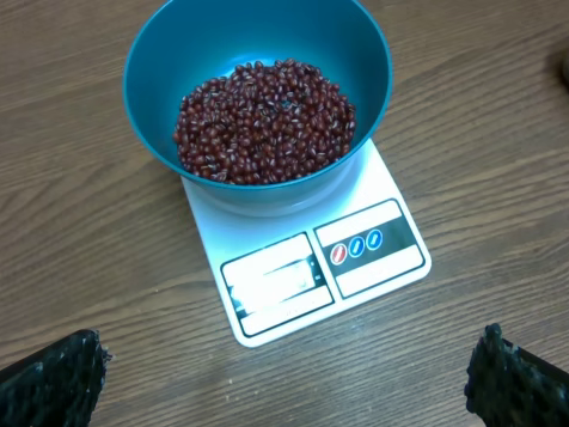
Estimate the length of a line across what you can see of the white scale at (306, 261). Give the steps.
Actual size ≈ 15.2 cm
Edge pixels: (211, 266), (403, 199)
Apparent size = √((403 − 211)² + (266 − 199)²) = 203 px
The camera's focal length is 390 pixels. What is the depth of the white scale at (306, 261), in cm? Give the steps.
Distance = focal length × actual size ÷ apparent size = 390 × 15.2 ÷ 203 = 29.2 cm
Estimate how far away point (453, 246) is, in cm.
30.4
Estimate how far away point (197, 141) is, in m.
0.276
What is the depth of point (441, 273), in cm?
29.7
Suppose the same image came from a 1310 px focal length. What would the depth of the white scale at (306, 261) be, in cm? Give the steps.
Distance = focal length × actual size ÷ apparent size = 1310 × 15.2 ÷ 203 = 98.1 cm
